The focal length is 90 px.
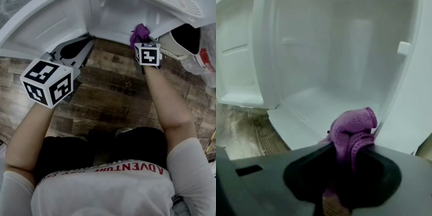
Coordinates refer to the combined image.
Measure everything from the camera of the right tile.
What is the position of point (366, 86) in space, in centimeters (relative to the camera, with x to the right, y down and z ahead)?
(11.1, -5.7, 21.2)

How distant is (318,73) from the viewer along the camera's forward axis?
0.258 metres

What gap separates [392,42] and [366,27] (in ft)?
0.242

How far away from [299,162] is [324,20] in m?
0.288

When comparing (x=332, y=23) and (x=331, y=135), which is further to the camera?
(x=332, y=23)

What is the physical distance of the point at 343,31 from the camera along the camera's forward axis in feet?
0.584

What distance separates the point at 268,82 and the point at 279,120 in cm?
9.5

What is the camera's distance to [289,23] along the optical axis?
14.5 centimetres

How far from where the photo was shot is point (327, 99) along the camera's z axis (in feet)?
0.821

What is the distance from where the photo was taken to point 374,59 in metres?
0.166

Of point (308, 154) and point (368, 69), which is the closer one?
point (308, 154)

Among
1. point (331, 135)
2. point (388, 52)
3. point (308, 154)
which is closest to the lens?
point (308, 154)

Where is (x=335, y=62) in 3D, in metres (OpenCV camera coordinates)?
(0.030, -0.134, 0.237)

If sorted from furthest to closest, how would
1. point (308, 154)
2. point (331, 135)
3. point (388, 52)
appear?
point (388, 52) > point (331, 135) > point (308, 154)

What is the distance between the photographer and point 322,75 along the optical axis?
27.0 cm

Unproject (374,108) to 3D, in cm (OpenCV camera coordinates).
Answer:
(13.6, 0.5, 21.3)

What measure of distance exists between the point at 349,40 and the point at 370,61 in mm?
80

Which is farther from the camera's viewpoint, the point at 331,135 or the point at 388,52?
the point at 388,52

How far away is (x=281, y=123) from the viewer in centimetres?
21.4

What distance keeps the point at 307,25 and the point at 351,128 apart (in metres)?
0.242

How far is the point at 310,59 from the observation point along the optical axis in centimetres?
22.3

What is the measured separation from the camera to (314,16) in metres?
0.156

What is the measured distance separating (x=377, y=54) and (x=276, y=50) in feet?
0.759
